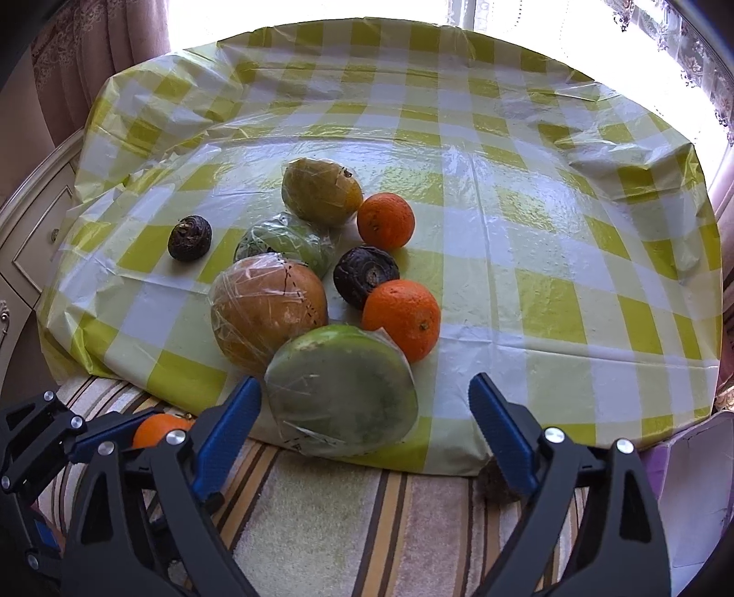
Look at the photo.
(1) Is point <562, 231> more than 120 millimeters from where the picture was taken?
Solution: Yes
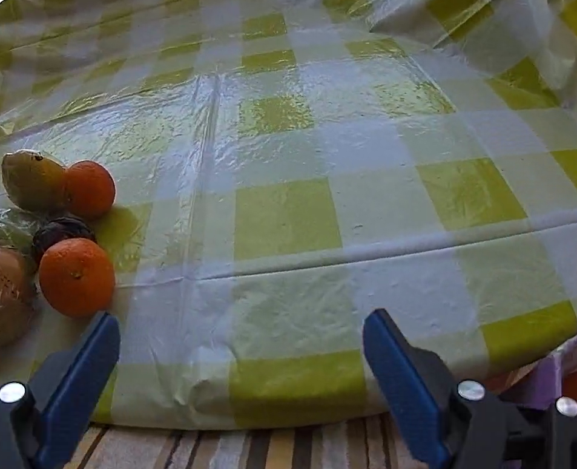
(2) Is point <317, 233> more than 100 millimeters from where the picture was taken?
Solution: Yes
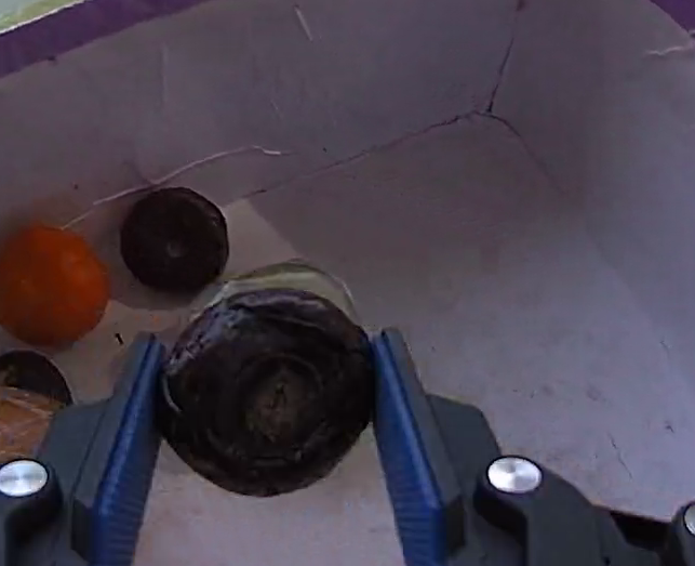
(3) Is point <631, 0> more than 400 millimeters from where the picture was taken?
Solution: No
